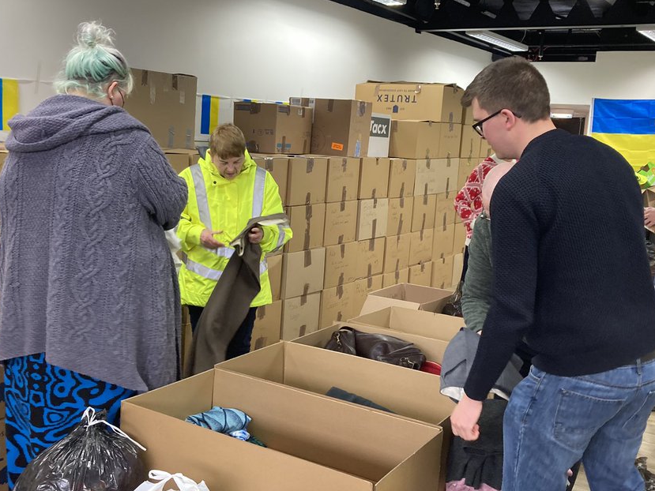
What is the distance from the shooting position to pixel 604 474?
5.17ft

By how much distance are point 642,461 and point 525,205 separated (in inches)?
80.1

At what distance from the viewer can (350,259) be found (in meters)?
5.03

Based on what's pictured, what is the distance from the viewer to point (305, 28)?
6.08m

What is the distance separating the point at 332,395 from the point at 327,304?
2.65 m

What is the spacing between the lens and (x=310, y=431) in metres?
1.97

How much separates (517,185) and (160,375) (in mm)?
1092

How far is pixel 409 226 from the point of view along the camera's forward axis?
5773 mm

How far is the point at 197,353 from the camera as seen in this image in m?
2.76

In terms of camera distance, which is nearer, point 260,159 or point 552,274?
point 552,274

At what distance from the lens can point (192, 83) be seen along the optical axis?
418cm

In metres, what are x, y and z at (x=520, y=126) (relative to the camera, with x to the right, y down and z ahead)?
(0.41, -0.26, 1.53)

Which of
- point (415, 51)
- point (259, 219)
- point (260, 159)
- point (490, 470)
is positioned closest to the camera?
point (490, 470)

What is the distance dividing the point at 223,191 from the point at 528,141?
5.46 ft

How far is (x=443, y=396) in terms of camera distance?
2.10m

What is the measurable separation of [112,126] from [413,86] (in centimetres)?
455

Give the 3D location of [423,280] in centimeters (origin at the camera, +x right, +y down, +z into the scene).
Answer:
(85, 31, 620)

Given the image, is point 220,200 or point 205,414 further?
point 220,200

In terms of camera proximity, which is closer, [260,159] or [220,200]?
[220,200]

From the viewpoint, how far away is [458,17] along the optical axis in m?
7.76

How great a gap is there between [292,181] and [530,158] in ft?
9.55

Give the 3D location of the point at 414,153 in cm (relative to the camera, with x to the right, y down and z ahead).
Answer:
(68, -72, 557)

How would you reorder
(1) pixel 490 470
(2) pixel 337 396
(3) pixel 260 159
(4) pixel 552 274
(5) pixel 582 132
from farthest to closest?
(5) pixel 582 132 → (3) pixel 260 159 → (2) pixel 337 396 → (1) pixel 490 470 → (4) pixel 552 274
